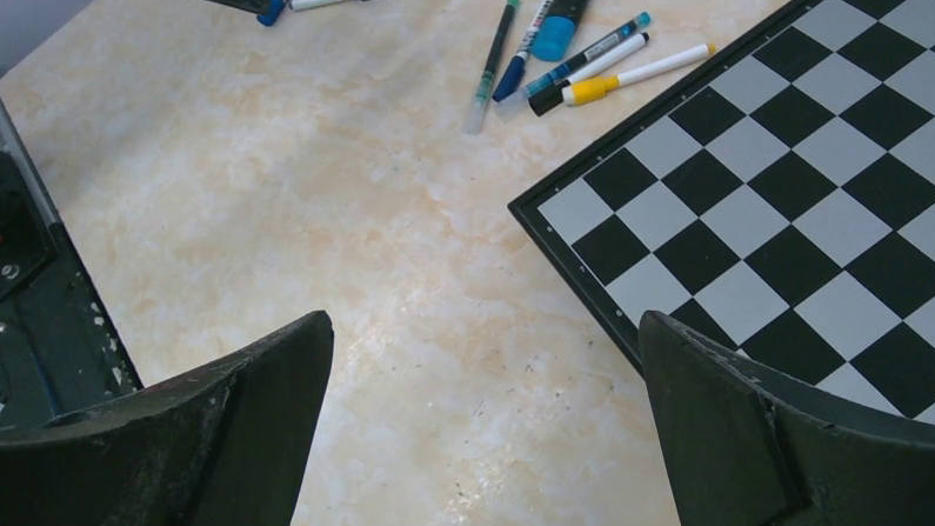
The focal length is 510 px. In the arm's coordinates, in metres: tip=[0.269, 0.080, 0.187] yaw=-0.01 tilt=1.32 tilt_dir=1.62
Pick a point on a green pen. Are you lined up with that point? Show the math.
Green pen: pixel (479, 102)
Going straight down, the gripper lands at: (561, 412)
Gap right in the image ≈ -0.052 m
Gap up in the image ≈ 0.243 m
Image right, in the arm's axes = (cos(yaw), sin(yaw)) = (cos(-0.01), sin(-0.01)) = (1.000, -0.010)
Image up, in the arm's axes = (-sin(yaw), cos(yaw)) = (0.010, 1.000)
Move = gap right · image right + gap up · image up = -0.052 · (1.000, -0.010) + 0.243 · (0.010, 1.000) = (-0.050, 0.244) m
New position = tip + move = (0.269, 0.080) + (-0.050, 0.244) = (0.219, 0.324) m
Distance to move = √((-0.050)² + 0.244²) = 0.249 m
Lined up (within 0.02 m)? 0.249 ≥ 0.02, so no
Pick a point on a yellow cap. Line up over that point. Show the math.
Yellow cap: pixel (590, 91)
Going straight down, the gripper lands at: (561, 412)
Gap right in the image ≈ 0.037 m
Gap up in the image ≈ 0.227 m
Image right, in the arm's axes = (cos(yaw), sin(yaw)) = (cos(-0.01), sin(-0.01)) = (1.000, -0.010)
Image up, in the arm's axes = (-sin(yaw), cos(yaw)) = (0.010, 1.000)
Move = gap right · image right + gap up · image up = 0.037 · (1.000, -0.010) + 0.227 · (0.010, 1.000) = (0.039, 0.227) m
New position = tip + move = (0.269, 0.080) + (0.039, 0.227) = (0.308, 0.307) m
Distance to move = √(0.039² + 0.227²) = 0.230 m
Lined up before the move (within 0.02 m)? 0.230 ≥ 0.02, so no
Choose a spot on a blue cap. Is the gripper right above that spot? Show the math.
Blue cap: pixel (555, 33)
Going straight down, the gripper lands at: (561, 412)
Gap right in the image ≈ 0.014 m
Gap up in the image ≈ 0.285 m
Image right, in the arm's axes = (cos(yaw), sin(yaw)) = (cos(-0.01), sin(-0.01)) = (1.000, -0.010)
Image up, in the arm's axes = (-sin(yaw), cos(yaw)) = (0.010, 1.000)
Move = gap right · image right + gap up · image up = 0.014 · (1.000, -0.010) + 0.285 · (0.010, 1.000) = (0.017, 0.285) m
New position = tip + move = (0.269, 0.080) + (0.017, 0.285) = (0.286, 0.365) m
Distance to move = √(0.017² + 0.285²) = 0.286 m
Lined up (within 0.02 m)? 0.286 ≥ 0.02, so no
